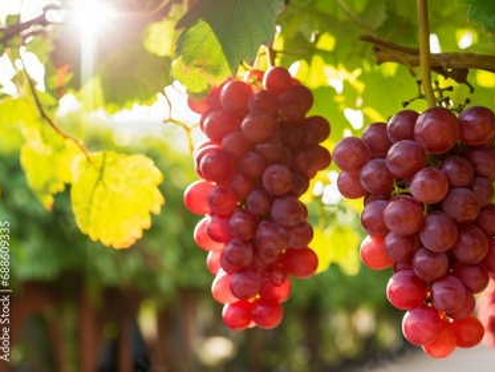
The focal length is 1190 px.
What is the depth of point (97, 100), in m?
0.98
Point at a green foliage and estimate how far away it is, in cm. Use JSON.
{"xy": [116, 197], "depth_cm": 90.2}
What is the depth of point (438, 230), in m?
0.67
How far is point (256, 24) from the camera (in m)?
0.71
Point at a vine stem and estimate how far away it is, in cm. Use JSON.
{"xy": [179, 122], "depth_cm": 87.3}
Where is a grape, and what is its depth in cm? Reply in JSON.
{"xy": [259, 190], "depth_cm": 79.2}
